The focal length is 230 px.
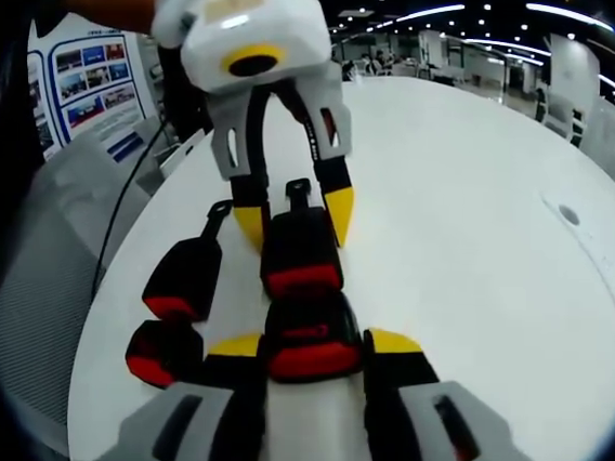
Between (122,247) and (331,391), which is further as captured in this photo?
(122,247)

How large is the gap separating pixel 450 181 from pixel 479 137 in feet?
0.73

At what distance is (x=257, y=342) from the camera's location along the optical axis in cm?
9.4

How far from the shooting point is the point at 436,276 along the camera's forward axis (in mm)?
142

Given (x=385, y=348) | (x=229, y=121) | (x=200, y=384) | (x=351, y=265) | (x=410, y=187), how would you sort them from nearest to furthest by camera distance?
(x=200, y=384)
(x=385, y=348)
(x=229, y=121)
(x=351, y=265)
(x=410, y=187)

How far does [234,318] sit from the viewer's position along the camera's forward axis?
0.473 ft

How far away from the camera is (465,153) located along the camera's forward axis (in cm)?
27.5

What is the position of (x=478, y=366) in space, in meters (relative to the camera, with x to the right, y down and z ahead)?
(0.100, 0.080, 0.088)

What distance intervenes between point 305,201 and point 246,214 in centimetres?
7.6

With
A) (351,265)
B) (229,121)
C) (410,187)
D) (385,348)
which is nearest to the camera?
(385,348)

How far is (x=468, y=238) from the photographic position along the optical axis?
160 millimetres

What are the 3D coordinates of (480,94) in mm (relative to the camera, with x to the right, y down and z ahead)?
(3828, -3038, 3286)

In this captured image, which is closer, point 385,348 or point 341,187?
point 385,348

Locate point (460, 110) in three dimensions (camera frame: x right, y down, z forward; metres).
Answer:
(0.433, -0.341, 0.474)

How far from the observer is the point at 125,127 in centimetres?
122.5

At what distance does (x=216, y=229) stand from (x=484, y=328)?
0.795 ft

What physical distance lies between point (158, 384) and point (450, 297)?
0.20 meters

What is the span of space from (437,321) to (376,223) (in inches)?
3.94

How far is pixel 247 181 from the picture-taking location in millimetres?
146

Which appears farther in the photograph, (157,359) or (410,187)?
(410,187)

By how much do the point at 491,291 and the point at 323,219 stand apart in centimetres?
13.8

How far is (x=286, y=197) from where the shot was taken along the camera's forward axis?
9.56 inches

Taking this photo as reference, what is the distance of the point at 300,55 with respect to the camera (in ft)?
0.25
